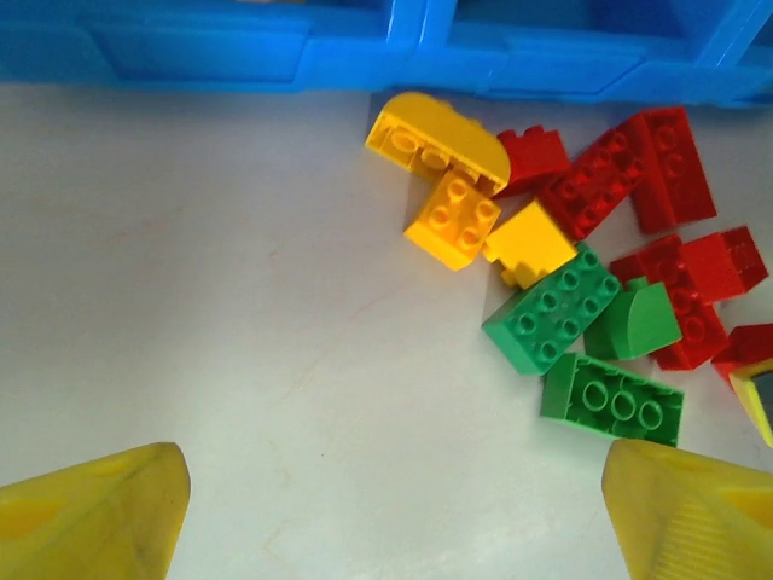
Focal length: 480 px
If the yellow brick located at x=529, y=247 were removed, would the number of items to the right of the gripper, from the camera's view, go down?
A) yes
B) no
A
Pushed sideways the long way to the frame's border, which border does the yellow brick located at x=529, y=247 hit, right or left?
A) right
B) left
B
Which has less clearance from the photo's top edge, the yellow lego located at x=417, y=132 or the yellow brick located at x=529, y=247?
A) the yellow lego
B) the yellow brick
A
